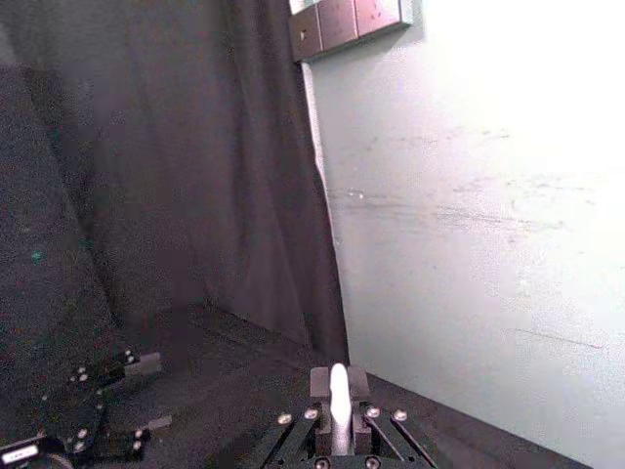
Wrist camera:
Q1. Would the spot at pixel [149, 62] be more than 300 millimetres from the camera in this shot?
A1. yes

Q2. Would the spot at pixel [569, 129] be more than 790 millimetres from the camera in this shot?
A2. no

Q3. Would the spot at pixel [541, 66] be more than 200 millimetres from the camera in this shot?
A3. yes

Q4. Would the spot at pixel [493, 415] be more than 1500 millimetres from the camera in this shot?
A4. no

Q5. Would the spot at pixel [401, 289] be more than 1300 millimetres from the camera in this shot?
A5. no

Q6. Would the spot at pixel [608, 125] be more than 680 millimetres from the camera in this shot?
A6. no

